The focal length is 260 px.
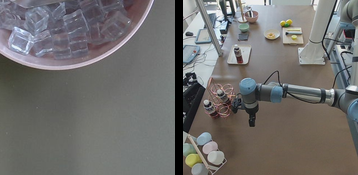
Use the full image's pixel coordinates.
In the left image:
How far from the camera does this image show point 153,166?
0.343 meters

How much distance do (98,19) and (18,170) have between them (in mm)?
224

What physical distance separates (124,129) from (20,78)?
0.153m

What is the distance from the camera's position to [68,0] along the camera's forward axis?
28.0 cm

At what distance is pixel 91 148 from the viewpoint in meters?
0.343

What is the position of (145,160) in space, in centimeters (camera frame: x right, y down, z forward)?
(7.4, 9.5, 34.3)

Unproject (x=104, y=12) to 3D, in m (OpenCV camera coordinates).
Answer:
(0.018, -0.083, 0.285)

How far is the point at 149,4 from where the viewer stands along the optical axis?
0.834ft

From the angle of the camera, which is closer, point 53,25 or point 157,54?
point 53,25

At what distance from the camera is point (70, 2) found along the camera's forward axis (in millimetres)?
287

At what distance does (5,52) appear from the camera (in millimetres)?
256

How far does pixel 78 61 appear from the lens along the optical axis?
0.262 meters

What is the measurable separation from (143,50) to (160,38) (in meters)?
0.028

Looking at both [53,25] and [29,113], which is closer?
[53,25]

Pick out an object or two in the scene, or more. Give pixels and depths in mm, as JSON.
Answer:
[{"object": "ice bowl", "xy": [56, 5], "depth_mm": 286}]

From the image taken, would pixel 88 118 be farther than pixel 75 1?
Yes

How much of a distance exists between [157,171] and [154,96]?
0.096 m

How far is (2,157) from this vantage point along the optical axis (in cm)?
34.5
